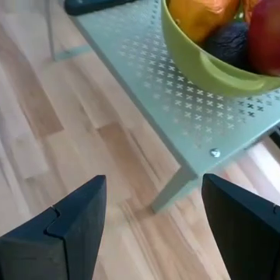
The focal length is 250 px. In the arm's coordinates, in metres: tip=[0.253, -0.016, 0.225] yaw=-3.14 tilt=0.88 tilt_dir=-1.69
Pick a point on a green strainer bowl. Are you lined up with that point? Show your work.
Green strainer bowl: at (222, 74)
Where the gripper would land if lowered straight down: (114, 247)
Error right in the picture ≈ 0.060 m
Error up in the picture ≈ 0.101 m
Picture right, in the arm's axes = (cos(yaw), sin(yaw)) = (cos(-3.14), sin(-3.14)) = (-1.000, -0.002)
Picture up, in the arm's axes = (-sin(yaw), cos(yaw)) = (0.002, -1.000)
Move = error right · picture right + error up · picture up = 0.060 · (-1.000, -0.002) + 0.101 · (0.002, -1.000) = (-0.060, -0.101) m
New position = tip + move = (0.253, -0.016) + (-0.060, -0.101) = (0.193, -0.117) m
Length of the move = √((-0.060)² + (-0.101)²) = 0.117 m
Lined up (within 0.02 m)? 0.117 ≥ 0.02, so no
